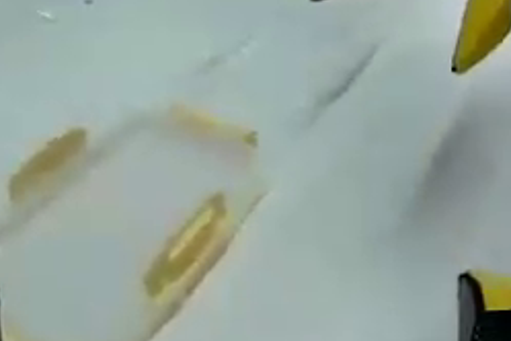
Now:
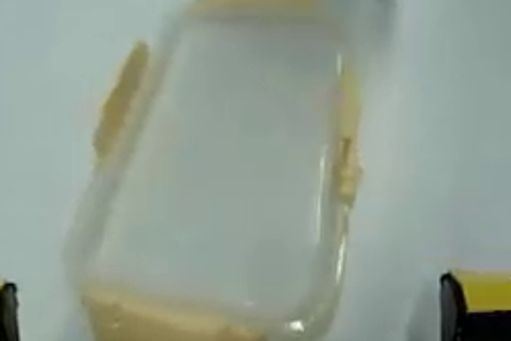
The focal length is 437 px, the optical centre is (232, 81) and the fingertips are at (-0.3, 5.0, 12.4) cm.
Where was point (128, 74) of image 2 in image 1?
[58, 147]
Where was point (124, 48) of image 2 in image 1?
[66, 126]
